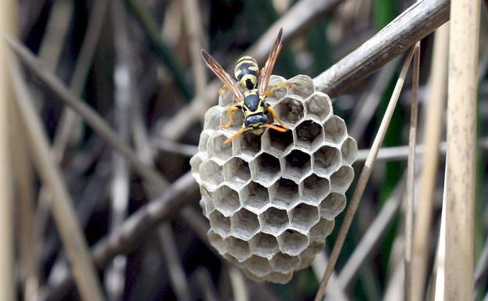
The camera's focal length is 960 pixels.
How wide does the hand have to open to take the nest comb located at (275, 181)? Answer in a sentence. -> A grasp on the nest comb located at (275, 181) requires a jaw opening of about 0.030 metres.
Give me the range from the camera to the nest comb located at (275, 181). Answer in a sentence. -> From the viewpoint of this photo, the nest comb located at (275, 181) is 0.175 metres away.
